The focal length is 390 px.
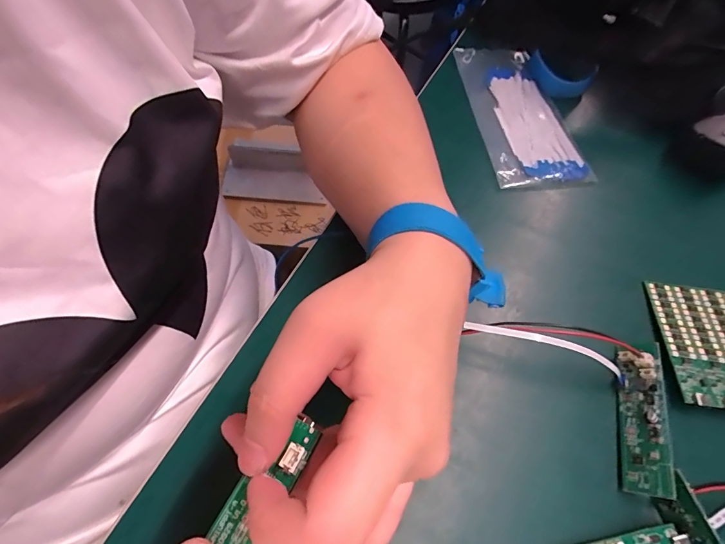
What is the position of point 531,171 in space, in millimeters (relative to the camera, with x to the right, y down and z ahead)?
(132, -78, 307)

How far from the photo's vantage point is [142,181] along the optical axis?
0.17 meters

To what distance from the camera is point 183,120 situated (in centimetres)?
18.4

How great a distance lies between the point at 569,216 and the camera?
29.5 cm

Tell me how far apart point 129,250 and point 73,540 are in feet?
0.75

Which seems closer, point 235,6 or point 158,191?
point 158,191

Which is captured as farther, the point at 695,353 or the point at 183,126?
the point at 695,353

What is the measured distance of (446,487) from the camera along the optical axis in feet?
0.67

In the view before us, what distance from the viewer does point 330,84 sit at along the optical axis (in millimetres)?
244

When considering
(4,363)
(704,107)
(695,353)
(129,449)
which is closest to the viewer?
(4,363)

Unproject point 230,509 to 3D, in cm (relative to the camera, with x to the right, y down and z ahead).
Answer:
(-4.4, 7.9, 13.1)

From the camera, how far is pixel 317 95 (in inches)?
9.83

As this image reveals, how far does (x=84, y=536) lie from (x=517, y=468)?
28.3 cm

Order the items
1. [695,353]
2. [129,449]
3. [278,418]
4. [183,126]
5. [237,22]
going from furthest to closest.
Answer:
[129,449]
[695,353]
[237,22]
[183,126]
[278,418]

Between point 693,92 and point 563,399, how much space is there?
26.2 cm

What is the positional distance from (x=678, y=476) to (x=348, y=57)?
0.29m

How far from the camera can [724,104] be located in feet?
0.95

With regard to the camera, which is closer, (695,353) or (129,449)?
(695,353)

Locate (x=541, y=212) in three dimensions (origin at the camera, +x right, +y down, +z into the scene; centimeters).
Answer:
(13.5, -4.5, 29.6)

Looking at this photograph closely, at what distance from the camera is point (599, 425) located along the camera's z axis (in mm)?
223

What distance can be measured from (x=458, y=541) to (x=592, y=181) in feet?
0.87

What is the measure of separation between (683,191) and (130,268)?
38.0cm

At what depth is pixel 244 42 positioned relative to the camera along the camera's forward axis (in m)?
0.22
